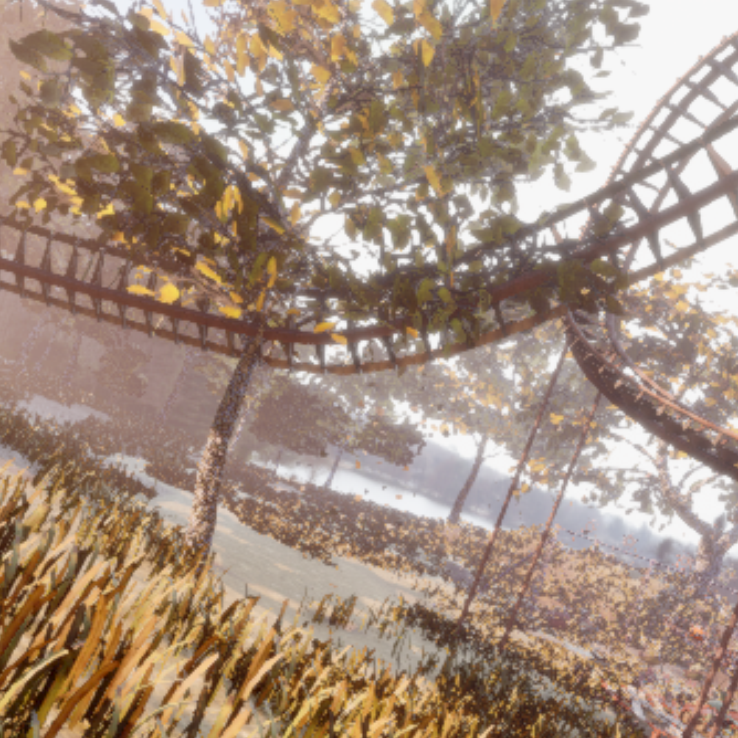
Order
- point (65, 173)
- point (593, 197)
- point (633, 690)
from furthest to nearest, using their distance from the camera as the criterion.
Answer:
point (633, 690) → point (593, 197) → point (65, 173)

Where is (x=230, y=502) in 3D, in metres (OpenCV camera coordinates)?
(-8.08, 7.77, 39.17)

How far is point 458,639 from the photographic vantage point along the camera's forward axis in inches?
996

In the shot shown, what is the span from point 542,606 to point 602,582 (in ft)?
19.0

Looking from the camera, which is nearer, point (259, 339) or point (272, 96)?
point (272, 96)

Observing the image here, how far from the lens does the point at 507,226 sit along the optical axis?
16946 millimetres

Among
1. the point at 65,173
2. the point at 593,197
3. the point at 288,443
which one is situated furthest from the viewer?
the point at 288,443

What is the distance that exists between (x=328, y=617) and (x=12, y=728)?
18.7m

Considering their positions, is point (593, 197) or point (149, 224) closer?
point (149, 224)

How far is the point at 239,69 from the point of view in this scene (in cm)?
1348

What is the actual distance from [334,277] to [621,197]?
19161 millimetres

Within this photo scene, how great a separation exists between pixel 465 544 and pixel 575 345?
3559 centimetres

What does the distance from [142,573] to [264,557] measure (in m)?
13.2

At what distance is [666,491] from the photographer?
195 ft

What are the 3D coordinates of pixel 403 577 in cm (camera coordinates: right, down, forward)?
(159, 1114, 3691)

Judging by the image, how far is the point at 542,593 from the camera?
57.4 metres

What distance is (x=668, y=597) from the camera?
178ft

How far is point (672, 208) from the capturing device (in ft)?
57.1

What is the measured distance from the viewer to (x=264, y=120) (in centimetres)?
1459

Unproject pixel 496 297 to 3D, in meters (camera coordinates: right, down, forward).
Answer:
(2.79, -1.55, 17.80)

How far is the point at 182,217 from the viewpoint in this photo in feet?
49.8

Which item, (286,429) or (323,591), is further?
(286,429)

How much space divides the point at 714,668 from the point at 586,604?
121 feet
